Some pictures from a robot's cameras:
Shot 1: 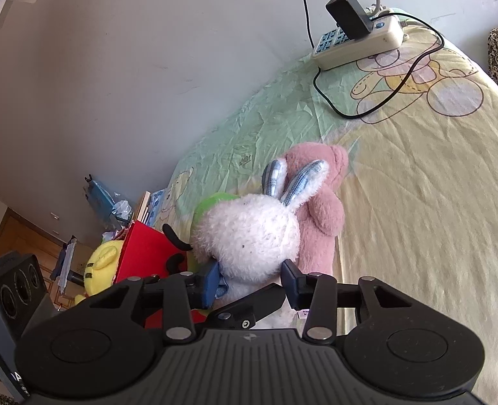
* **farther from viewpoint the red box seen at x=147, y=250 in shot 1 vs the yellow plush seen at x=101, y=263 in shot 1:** red box
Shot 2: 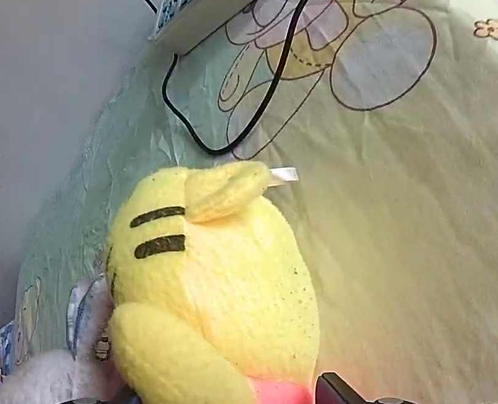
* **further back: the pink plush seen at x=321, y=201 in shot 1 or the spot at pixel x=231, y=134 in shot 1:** spot at pixel x=231, y=134 in shot 1
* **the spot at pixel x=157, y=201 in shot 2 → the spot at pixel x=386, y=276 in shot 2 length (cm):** 9.7
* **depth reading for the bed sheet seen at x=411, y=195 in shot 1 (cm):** 16.4
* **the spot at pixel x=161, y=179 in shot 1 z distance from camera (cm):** 90.1
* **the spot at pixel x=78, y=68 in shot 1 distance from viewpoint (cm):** 49.4
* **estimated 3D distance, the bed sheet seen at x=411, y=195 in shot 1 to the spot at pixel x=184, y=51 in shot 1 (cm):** 54.8
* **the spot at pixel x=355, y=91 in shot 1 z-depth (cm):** 27.5
